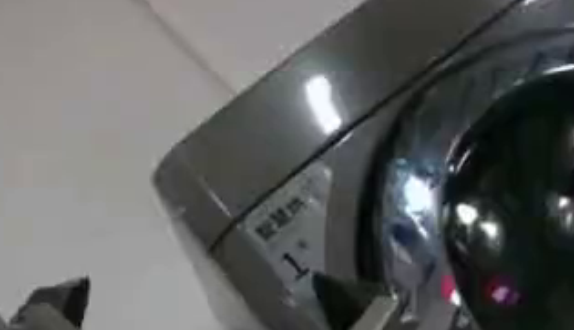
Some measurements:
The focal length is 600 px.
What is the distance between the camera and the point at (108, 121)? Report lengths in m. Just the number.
1.664
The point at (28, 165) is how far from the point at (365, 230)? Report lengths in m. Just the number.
1.202
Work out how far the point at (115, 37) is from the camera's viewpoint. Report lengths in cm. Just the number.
181.0
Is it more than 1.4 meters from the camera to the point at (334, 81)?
no
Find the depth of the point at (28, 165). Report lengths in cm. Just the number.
160.0
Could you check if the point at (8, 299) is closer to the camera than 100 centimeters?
no
